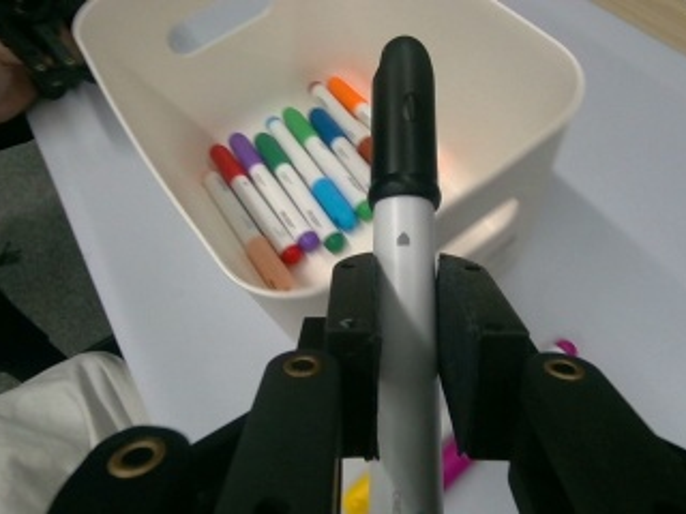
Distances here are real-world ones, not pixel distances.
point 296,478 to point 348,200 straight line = 30.3 centimeters
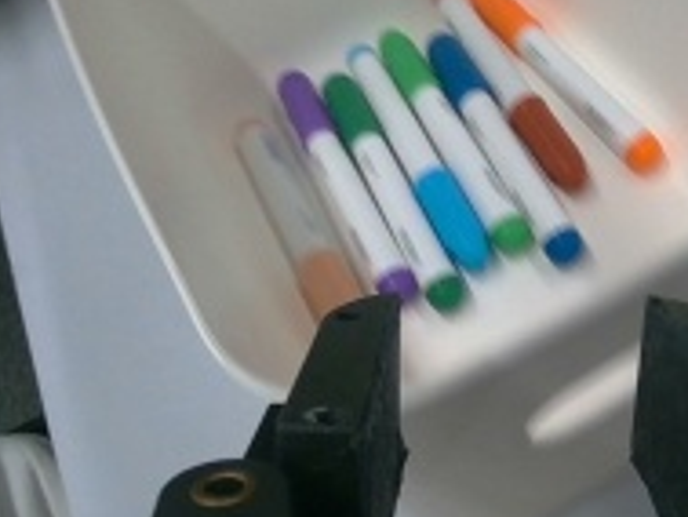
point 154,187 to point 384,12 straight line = 22.4 centimeters
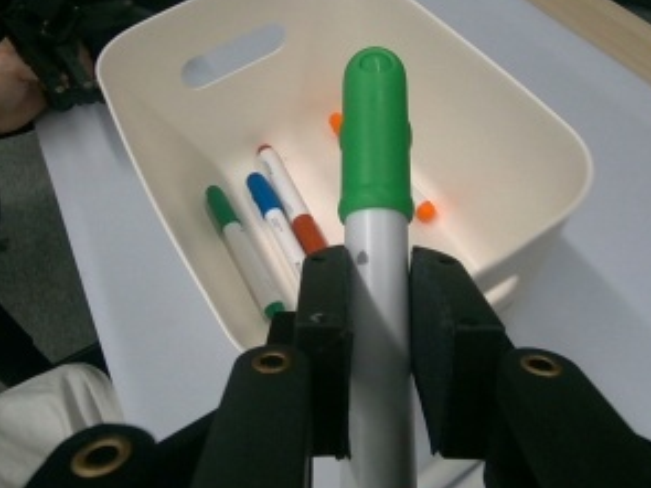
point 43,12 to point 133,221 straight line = 18.9 centimeters
